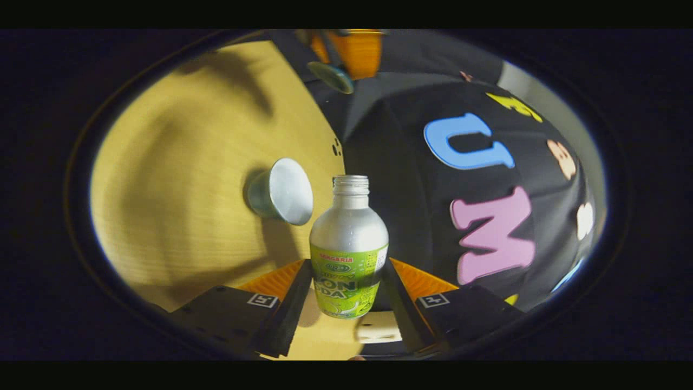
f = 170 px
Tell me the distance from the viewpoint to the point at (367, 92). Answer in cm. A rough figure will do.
53 cm
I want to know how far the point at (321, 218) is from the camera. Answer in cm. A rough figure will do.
13 cm
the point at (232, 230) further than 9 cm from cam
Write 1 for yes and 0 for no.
1
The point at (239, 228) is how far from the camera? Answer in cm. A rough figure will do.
13 cm
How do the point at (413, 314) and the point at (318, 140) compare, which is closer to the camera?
the point at (413, 314)
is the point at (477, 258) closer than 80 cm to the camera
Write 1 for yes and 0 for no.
1
